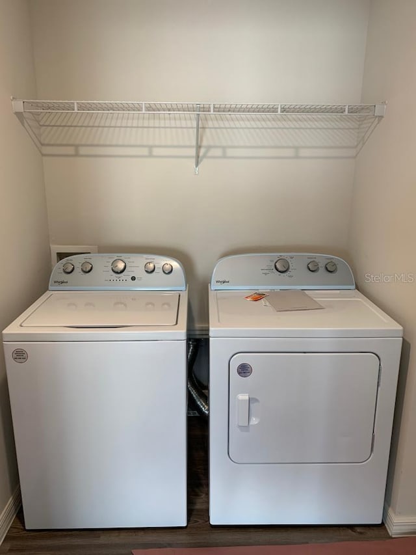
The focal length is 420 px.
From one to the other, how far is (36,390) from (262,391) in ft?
2.72

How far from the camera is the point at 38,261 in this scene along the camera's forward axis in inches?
80.4

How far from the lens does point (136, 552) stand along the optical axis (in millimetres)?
1615

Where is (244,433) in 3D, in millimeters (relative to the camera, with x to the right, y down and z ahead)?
(140, 594, 1606)

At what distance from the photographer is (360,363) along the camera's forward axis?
1548 millimetres

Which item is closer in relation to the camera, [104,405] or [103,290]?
[104,405]

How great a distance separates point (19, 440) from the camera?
5.20 ft

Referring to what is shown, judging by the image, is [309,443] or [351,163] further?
[351,163]

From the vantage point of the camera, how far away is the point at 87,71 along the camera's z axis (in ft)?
6.60

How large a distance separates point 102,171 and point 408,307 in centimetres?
155

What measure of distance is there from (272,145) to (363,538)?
1.79 m

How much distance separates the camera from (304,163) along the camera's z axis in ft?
7.05

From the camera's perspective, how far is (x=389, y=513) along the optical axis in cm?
171

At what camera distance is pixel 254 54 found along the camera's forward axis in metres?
2.01

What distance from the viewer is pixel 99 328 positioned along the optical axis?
1517mm

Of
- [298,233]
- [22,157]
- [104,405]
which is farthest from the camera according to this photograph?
[298,233]

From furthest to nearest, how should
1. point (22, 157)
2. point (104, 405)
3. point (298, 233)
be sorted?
point (298, 233) > point (22, 157) > point (104, 405)

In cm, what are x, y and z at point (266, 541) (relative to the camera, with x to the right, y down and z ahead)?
(23, 105, 168)

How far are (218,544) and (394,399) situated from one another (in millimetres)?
894

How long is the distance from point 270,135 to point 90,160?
0.92 metres

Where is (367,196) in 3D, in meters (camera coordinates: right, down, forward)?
(0.75, -0.38, 1.98)

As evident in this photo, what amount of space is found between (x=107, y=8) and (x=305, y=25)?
93 cm
